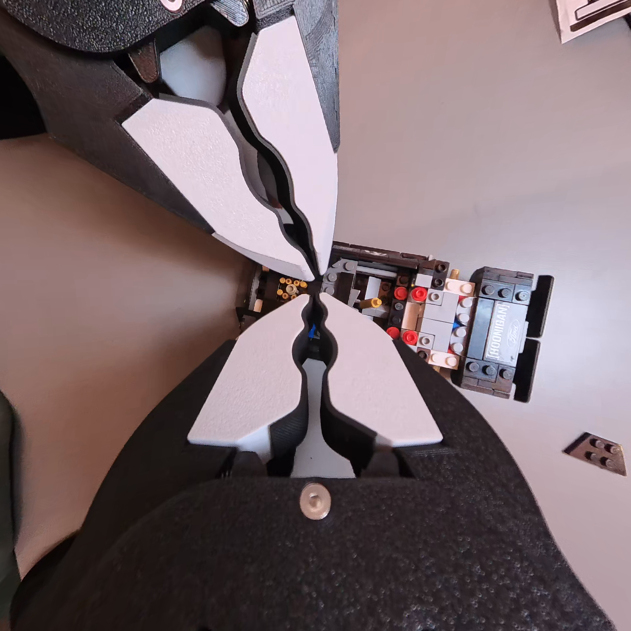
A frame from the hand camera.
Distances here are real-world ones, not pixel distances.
the spot at pixel (125, 453)–the spot at pixel (134, 159) distance	8.6 cm
distance from camera to the spot at pixel (125, 453)	6.1 cm
closer one (the spot at pixel (141, 109), the spot at pixel (397, 263))	The spot at pixel (141, 109)
Euclidean distance the spot at pixel (397, 263) to the spot at pixel (47, 78)	14.2 cm
the spot at pixel (134, 159) depth (from camera)	8.4 cm
